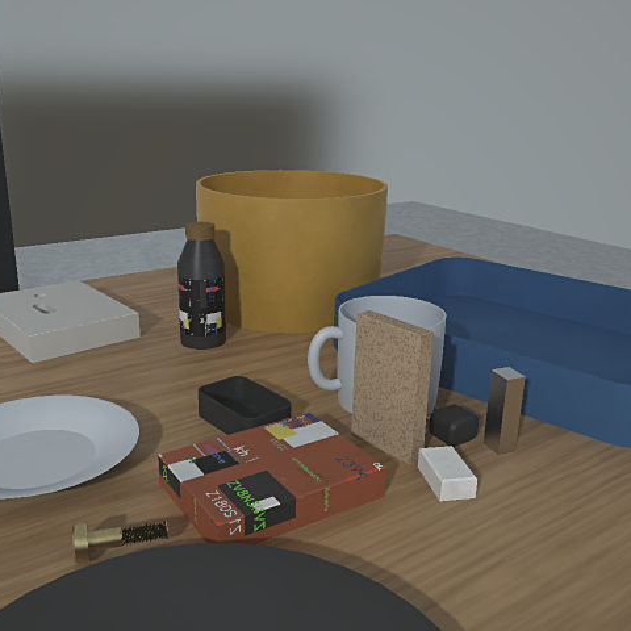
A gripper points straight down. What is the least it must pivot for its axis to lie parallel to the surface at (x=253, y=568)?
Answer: 79 deg
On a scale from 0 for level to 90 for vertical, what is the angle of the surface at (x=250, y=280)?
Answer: 87 deg
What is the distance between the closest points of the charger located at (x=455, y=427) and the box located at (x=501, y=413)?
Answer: 0.6 cm
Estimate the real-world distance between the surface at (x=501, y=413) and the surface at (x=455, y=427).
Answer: 3.7 cm
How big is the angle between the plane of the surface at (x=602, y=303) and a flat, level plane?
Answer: 90 deg
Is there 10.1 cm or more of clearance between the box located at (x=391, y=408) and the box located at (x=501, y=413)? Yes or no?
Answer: no
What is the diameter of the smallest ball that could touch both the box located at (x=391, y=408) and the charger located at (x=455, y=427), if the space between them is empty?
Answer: 2.8 cm
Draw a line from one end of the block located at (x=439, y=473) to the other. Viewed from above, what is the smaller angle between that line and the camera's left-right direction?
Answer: 78 deg
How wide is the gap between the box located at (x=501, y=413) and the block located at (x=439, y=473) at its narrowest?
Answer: 4.4 cm
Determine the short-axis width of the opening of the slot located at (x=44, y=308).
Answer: 1.6 cm
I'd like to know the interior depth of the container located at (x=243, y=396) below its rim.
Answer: 2.1 cm
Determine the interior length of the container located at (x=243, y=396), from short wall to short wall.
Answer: 7.3 cm
